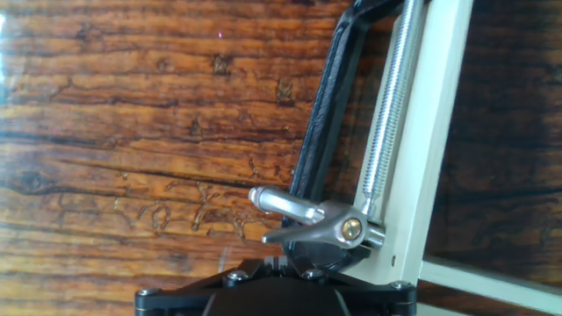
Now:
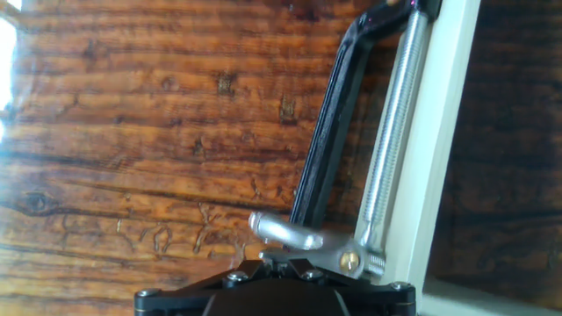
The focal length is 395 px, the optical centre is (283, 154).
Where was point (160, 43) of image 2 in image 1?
[154, 26]
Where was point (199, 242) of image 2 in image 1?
[198, 220]
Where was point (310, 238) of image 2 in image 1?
[311, 210]
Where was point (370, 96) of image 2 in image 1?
[365, 78]
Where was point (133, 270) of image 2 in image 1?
[131, 247]
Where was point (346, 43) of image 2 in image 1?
[342, 25]
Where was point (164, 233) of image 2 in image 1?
[162, 211]
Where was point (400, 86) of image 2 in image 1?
[399, 61]
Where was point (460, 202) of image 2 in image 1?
[455, 181]
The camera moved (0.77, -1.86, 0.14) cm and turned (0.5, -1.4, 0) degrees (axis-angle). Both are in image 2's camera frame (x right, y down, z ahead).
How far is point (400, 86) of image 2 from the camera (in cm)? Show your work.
Match in image 1: (399, 61)
Lens distortion: small
With the camera's turn undone = (399, 61) rotated by (-0.5, 1.4, 0) degrees = (409, 64)
Shift in y = 64 - 86 = -22 px
Pixels from centre = 64 - 154 = -90 px
Depth = (focal length * move down - pixels from centre * move ahead) / shift = (395 * (-1.86) - (-90) * 0.14) / (-22) = (-734.7 - (-12.6)) / (-22) = -722.1 / (-22) = 32.8 cm
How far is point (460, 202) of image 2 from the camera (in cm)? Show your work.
Match in image 1: (455, 181)
Lens distortion: small
With the camera's turn undone = (455, 181) rotated by (-0.5, 1.4, 0) degrees = (467, 185)
Shift in y = 185 - 202 = -17 px
Pixels from centre = 185 - 154 = 31 px
Depth = (focal length * move down - pixels from centre * move ahead) / shift = (395 * (-1.86) - 31 * 0.14) / (-17) = (-734.7 - 4.34) / (-17) = -739.04 / (-17) = 43.5 cm
